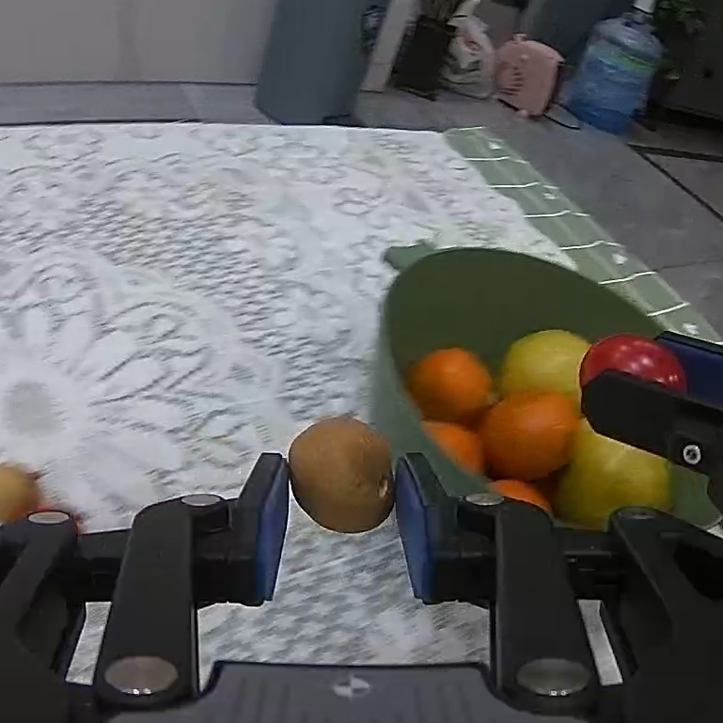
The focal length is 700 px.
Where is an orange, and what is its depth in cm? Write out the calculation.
Location: (530, 434)
Edge pixels: (479, 429), (574, 440)
Span in pixels = sqrt((574 - 479)^2 + (440 - 429)^2) = 96 px
Actual span ≈ 4.5 cm
Distance = focal length * actual span / span in pixels = 700 * 4.5 / 96 = 32.8 cm
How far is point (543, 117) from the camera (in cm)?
226.6
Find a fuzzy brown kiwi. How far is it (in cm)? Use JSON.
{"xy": [342, 474], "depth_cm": 14.9}
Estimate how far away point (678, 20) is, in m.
2.32
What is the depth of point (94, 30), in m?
1.43
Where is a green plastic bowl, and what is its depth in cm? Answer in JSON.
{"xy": [469, 289], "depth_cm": 38.4}
